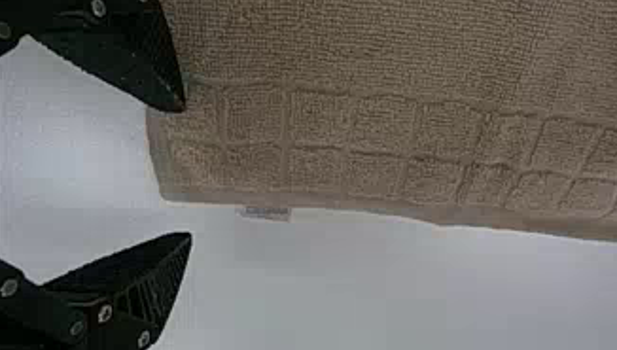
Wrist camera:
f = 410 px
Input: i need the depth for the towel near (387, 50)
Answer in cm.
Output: Estimated at 17.5cm.
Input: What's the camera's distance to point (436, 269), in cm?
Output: Estimated at 25.3cm.
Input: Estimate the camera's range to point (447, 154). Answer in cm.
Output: Its depth is about 20.1cm.
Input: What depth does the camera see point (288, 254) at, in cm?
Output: 25.0cm.
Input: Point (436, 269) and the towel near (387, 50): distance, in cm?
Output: Close to 14.5cm.
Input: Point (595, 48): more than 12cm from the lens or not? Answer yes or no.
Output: Yes
